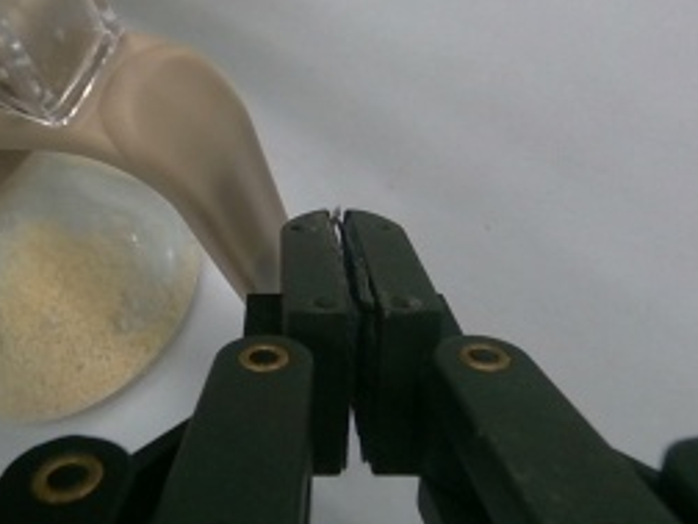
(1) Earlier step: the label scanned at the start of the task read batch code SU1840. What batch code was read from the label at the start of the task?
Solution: The batch code was SU1840.
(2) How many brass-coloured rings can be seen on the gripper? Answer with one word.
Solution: Three
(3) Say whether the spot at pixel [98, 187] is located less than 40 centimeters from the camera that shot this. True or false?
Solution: True.
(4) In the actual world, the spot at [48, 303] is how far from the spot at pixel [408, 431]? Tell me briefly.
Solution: approx 11.1 centimeters
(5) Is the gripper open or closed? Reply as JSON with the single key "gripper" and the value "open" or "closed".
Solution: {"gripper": "closed"}
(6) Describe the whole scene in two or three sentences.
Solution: A dark gripper points over a plain, pale surface that is mostly empty on the right. On the left are a round, see-through dish of yellowish grains, a smooth beige curved object, and part of a clear, angular piece in the top corner.
